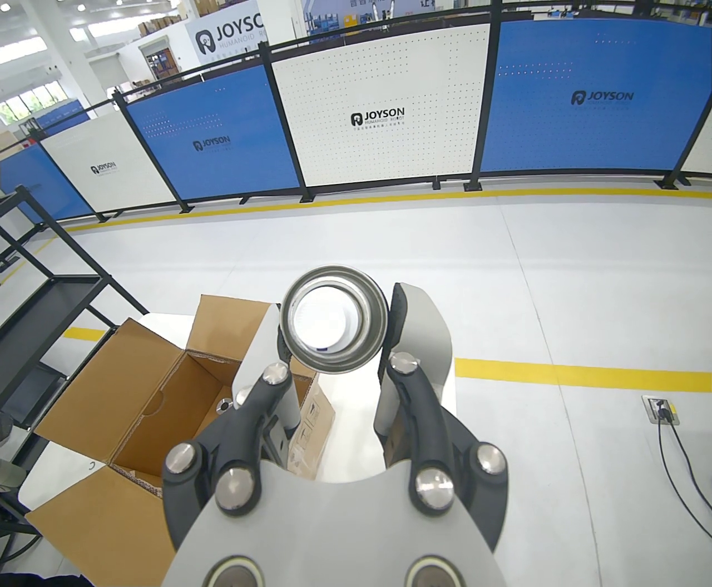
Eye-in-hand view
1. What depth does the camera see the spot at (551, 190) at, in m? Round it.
~1.98 m
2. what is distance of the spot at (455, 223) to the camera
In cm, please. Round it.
~191 cm
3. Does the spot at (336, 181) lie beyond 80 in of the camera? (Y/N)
Y
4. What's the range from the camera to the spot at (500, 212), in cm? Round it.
~190 cm
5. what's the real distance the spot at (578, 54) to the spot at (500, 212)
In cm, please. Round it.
~108 cm
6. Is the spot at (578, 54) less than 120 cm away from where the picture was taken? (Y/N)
N
